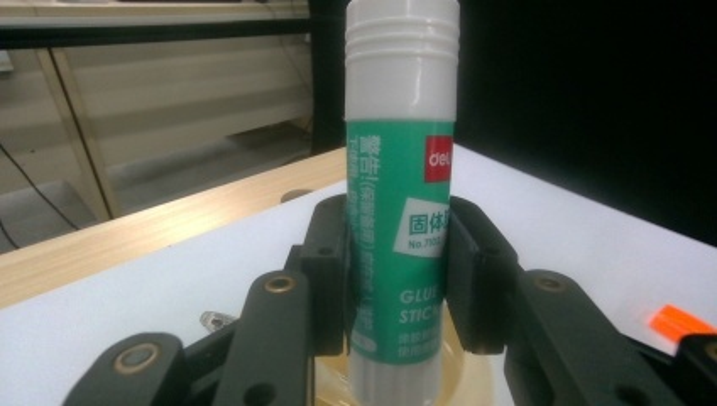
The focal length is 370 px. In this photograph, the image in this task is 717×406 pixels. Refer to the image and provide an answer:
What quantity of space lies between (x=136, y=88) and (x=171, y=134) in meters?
0.20

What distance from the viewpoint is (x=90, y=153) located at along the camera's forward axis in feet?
3.90

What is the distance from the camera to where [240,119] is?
154.1 centimetres

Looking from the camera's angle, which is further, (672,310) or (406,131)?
(672,310)

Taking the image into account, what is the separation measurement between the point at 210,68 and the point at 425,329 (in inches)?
58.70

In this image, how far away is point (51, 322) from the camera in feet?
0.78

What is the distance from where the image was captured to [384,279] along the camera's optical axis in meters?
0.09

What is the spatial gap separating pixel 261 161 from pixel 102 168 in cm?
68.8

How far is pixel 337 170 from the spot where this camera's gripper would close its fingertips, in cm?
38.3

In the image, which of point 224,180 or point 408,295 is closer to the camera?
point 408,295

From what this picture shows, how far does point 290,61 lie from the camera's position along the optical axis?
1.60 metres

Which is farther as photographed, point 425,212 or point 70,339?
point 70,339

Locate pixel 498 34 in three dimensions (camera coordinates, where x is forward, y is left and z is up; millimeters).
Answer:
(649, -247, 300)

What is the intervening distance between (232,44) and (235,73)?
0.347ft

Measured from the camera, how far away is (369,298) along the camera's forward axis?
0.290 feet

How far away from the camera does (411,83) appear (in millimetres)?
81

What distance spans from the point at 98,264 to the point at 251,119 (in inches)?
53.10

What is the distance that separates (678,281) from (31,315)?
50.2 cm

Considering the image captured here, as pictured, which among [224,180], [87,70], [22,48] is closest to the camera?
[22,48]

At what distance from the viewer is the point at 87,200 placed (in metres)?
1.27

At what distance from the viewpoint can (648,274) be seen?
0.32 meters

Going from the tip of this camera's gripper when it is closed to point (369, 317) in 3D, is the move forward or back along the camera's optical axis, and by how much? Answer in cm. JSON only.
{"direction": "back", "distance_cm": 2.4}

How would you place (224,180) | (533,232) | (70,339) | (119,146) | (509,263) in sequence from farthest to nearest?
(224,180) → (119,146) → (533,232) → (70,339) → (509,263)

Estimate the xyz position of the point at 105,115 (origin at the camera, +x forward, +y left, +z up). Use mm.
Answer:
(1180, 820, 284)

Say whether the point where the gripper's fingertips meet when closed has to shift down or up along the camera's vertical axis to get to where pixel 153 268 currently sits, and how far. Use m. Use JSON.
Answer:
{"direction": "down", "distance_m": 0.043}

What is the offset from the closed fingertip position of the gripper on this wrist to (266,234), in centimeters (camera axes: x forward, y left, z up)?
(22.0, 9.4, -2.0)

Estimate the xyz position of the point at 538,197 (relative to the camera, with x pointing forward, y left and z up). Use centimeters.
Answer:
(42.3, -20.8, 0.7)
